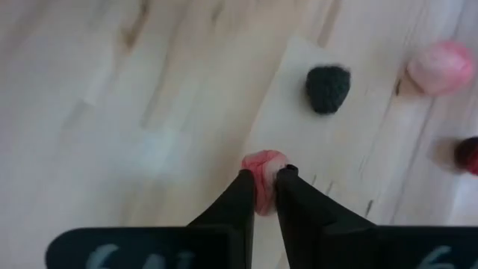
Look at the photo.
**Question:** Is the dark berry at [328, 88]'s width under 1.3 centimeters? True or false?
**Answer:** false

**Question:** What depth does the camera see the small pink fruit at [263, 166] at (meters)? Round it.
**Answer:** 0.11 meters

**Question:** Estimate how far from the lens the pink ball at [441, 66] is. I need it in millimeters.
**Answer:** 136 millimeters

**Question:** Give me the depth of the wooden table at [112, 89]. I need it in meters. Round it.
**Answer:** 0.13 meters

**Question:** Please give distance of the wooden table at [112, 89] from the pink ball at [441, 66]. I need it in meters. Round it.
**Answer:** 0.19 meters

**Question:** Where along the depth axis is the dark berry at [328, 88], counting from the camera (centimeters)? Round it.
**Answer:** 13 centimeters

